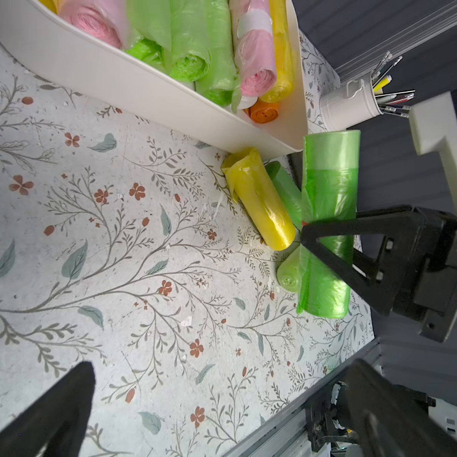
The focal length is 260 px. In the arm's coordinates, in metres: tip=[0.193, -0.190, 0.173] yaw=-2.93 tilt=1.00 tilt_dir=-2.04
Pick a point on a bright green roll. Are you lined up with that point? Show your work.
Bright green roll: at (329, 149)
Where the gripper would land if it went straight down: (80, 333)
Offset right in the picture ~ 0.102 m
Offset up in the picture ~ 0.123 m
Picture right, in the arm's axes = (cos(yaw), sin(yaw)) = (cos(-2.93), sin(-2.93)) = (-0.978, -0.210)
Picture up, in the arm's axes = (-sin(yaw), cos(yaw)) = (0.210, -0.978)
Move = offset right * picture right + offset up * picture up = 0.102 * (-0.978, -0.210) + 0.123 * (0.210, -0.978) = (-0.074, -0.142) m
New position = tip + move = (0.193, -0.190) + (-0.074, -0.142) = (0.119, -0.332) m
Length of the move = sqrt((-0.074)**2 + (-0.142)**2) = 0.160 m
Lined up (within 0.02 m)? 0.160 >= 0.02, so no
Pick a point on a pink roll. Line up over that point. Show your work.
Pink roll: at (253, 42)
Where the gripper would land if it went straight down: (80, 333)
Offset right in the picture ~ 0.122 m
Offset up in the picture ~ 0.293 m
Picture right, in the arm's axes = (cos(yaw), sin(yaw)) = (cos(-2.93), sin(-2.93)) = (-0.978, -0.210)
Picture up, in the arm's axes = (-sin(yaw), cos(yaw)) = (0.210, -0.978)
Move = offset right * picture right + offset up * picture up = 0.122 * (-0.978, -0.210) + 0.293 * (0.210, -0.978) = (-0.058, -0.312) m
New position = tip + move = (0.193, -0.190) + (-0.058, -0.312) = (0.135, -0.502) m
Length of the move = sqrt((-0.058)**2 + (-0.312)**2) = 0.317 m
Lined up already (within 0.02 m)? 0.317 >= 0.02, so no
